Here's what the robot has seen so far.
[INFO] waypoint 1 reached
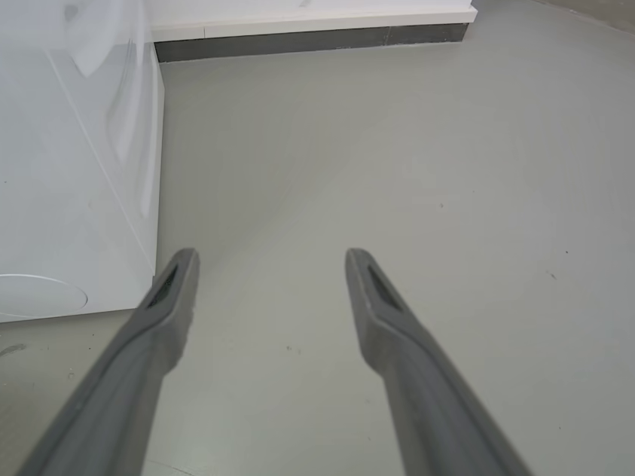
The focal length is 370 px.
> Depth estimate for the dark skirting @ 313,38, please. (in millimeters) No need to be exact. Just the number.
815
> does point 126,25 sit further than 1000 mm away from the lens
No
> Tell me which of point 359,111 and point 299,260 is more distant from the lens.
point 359,111
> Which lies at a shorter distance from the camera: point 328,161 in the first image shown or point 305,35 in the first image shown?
point 328,161 in the first image shown
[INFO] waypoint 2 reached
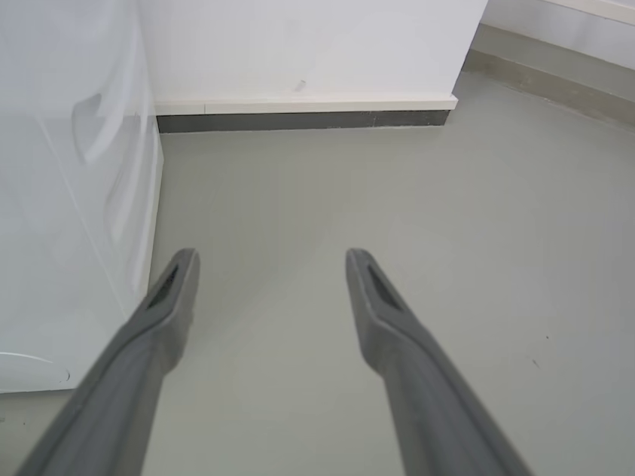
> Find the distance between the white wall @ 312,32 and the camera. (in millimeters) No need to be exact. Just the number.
747
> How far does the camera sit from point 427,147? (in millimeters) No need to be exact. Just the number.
903
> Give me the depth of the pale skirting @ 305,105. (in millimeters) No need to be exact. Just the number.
844
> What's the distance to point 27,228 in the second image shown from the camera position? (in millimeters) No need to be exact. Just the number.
214
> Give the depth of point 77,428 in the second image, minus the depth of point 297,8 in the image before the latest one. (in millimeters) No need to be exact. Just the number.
-706
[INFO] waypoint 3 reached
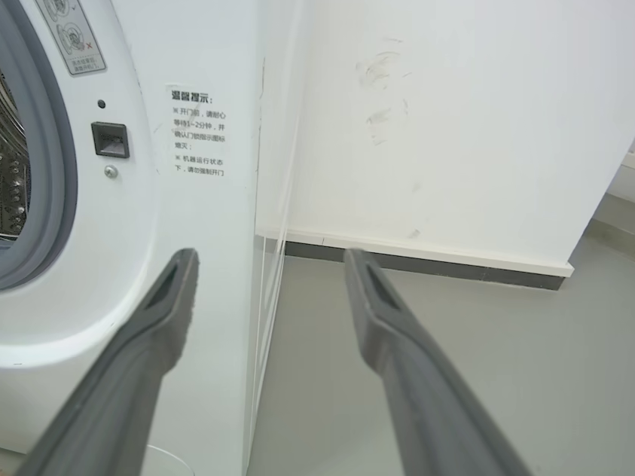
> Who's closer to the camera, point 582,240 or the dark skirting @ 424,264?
dark skirting @ 424,264
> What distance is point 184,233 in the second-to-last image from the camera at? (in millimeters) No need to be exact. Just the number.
633
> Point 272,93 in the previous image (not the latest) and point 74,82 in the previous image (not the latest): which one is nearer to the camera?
point 74,82 in the previous image (not the latest)
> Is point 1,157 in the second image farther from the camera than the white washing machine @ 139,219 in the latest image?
No
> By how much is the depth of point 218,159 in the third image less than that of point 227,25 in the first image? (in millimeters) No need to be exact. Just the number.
537
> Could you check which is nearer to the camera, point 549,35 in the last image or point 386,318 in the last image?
point 386,318 in the last image
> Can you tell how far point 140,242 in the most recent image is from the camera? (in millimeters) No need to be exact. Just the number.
260
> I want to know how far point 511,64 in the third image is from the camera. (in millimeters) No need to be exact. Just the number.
745
